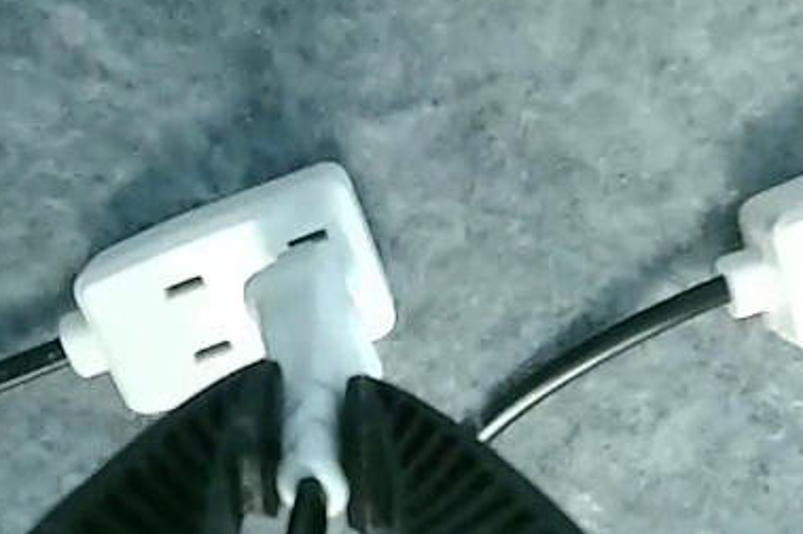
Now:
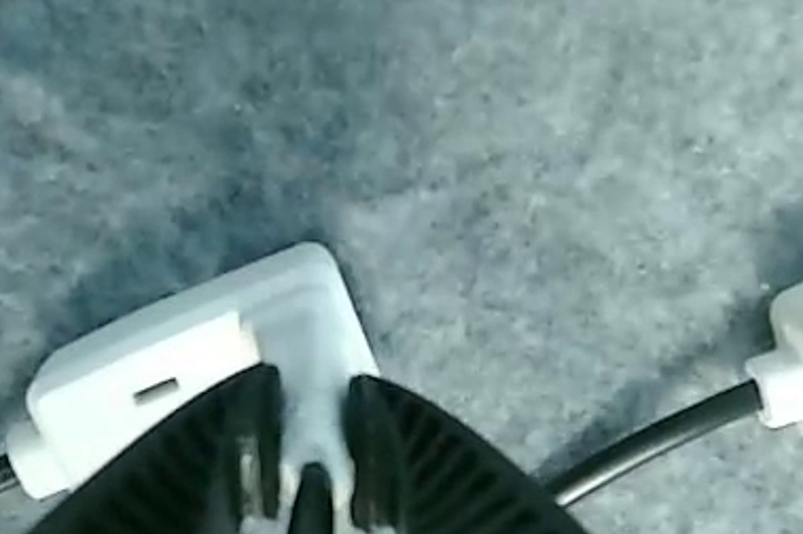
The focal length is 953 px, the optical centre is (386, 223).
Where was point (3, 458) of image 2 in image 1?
[55, 342]
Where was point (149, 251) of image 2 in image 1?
[181, 161]
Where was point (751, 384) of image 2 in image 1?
[720, 280]
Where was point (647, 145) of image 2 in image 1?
[627, 65]
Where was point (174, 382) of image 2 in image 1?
[200, 280]
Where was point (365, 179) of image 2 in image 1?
[374, 95]
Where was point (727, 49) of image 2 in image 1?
out of view
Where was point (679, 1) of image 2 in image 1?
out of view
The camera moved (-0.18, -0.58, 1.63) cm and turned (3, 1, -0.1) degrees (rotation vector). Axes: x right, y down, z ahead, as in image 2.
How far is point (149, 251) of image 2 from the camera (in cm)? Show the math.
In image 1: (181, 161)
Lens distortion: small
Corrected for the turn = (181, 161) rotated by (-3, -1, 0.1) degrees = (164, 210)
Shift in y = 210 - 251 = -41 px
Pixels from centre = 210 - 223 = -13 px
Depth = (focal length · move down - pixels from centre · move ahead) / shift = (953 · (-0.58) - (-13) · 1.63) / (-41) = (-552.74 - (-21.19)) / (-41) = -531.55 / (-41) = 13.0 cm
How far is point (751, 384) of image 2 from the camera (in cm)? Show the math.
In image 1: (720, 280)
Lens distortion: small
Corrected for the turn = (720, 280) rotated by (-3, -1, 0.1) degrees = (703, 330)
Shift in y = 330 - 384 = -54 px
Pixels from centre = 330 - 223 = 107 px
Depth = (focal length · move down - pixels from centre · move ahead) / shift = (953 · (-0.58) - 107 · 1.63) / (-54) = (-552.74 - 174.41) / (-54) = -727.15 / (-54) = 13.5 cm
